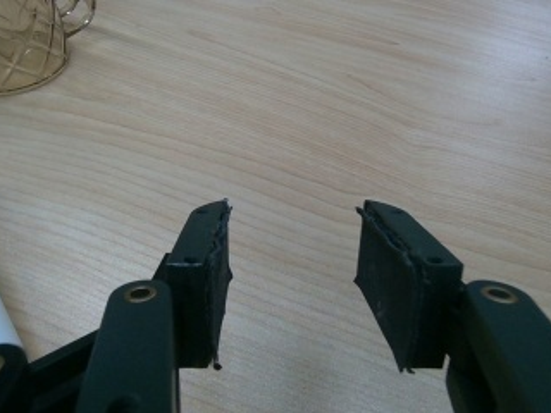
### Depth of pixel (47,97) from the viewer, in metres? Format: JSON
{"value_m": 0.207}

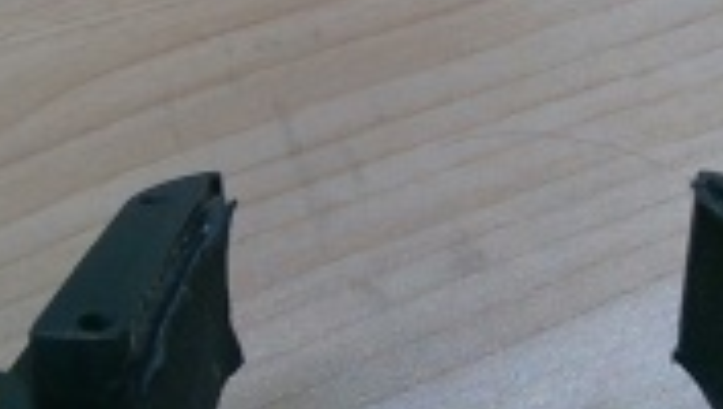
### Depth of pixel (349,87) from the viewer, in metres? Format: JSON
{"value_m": 0.159}

